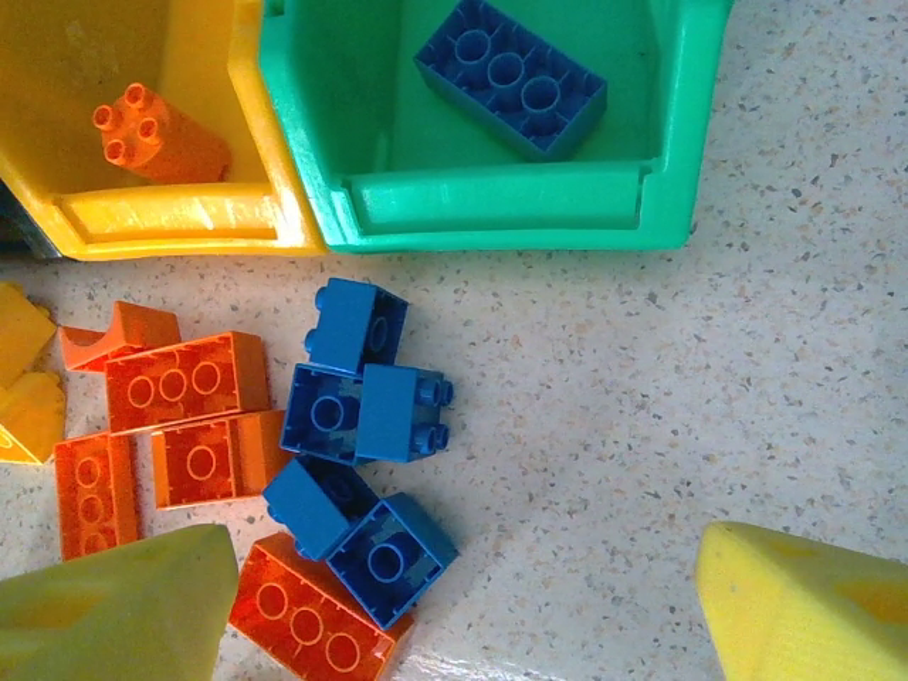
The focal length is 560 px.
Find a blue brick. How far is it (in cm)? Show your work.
Location: (358, 332)
Opposite edges: (344, 375), (366, 284)
Size in the image = sqrt((366 - 344)**2 + (375 - 284)**2) = 94 px
Actual size ~ 3.2 cm
Distance from the camera = focal length * actual size / size in the image = 560 * 3.2 / 94 = 19.1 cm
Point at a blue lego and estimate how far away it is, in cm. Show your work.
Location: (521, 88)
Opposite edges: (440, 29), (586, 134)
Size in the image = sqrt((586 - 440)**2 + (134 - 29)**2) = 180 px
Actual size ~ 6.7 cm
Distance from the camera = focal length * actual size / size in the image = 560 * 6.7 / 180 = 20.8 cm
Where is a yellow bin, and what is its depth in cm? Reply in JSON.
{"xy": [71, 53], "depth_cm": 21.6}
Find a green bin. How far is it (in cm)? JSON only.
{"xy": [402, 173], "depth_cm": 17.5}
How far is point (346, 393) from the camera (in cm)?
20.9
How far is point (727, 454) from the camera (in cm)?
18.5
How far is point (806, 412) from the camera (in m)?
0.180
